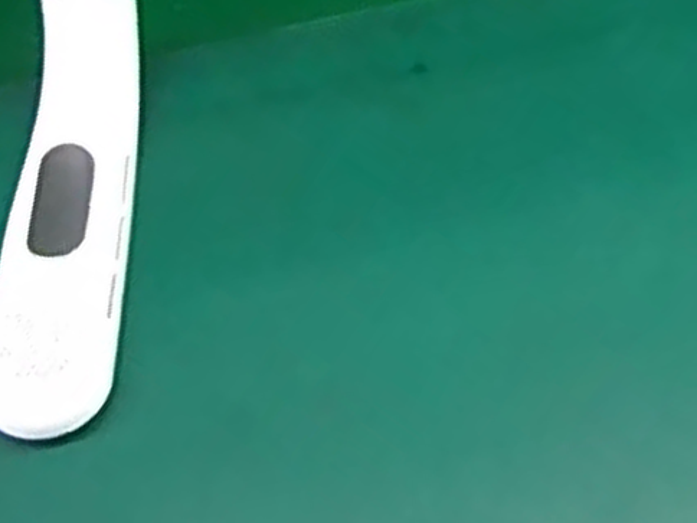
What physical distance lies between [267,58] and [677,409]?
0.781 ft

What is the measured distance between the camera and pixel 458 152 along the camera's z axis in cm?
47.9

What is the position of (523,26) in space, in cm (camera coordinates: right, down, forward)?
(8.2, -11.2, 51.3)

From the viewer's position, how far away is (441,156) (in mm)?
478

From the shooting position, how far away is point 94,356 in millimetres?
413

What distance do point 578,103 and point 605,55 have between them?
0.030 meters

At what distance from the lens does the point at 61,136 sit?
45.6 centimetres

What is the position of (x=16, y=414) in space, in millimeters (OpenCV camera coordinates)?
(-125, 57, 397)

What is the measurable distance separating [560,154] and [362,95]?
0.304 feet

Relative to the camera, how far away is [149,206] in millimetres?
456

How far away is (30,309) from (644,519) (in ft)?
0.802

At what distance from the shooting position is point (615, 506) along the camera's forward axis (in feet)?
1.330

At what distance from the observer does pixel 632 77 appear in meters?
0.498

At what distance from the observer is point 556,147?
0.482 m

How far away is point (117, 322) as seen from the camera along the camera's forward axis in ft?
1.400

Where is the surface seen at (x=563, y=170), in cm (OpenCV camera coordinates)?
(9.4, -4.0, 47.7)
